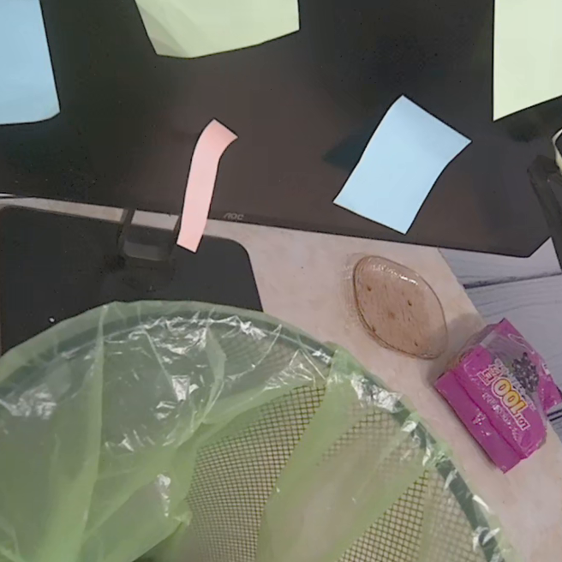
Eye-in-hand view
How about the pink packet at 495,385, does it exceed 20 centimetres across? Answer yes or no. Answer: no
